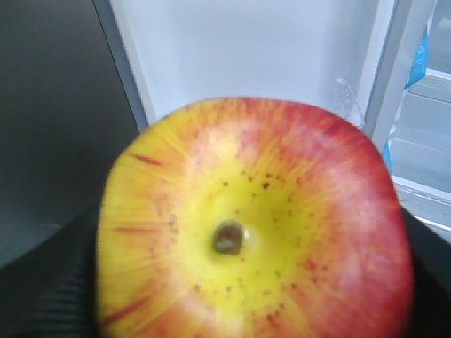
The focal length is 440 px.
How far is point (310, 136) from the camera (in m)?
0.090
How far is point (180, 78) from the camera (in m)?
0.582
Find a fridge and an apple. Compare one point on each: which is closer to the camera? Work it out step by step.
Fridge: at (391, 20), depth ~ 55.4 cm
Apple: at (253, 223), depth ~ 8.5 cm
Comparison: 8.5 < 55.4
Closer: apple
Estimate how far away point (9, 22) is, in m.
2.116
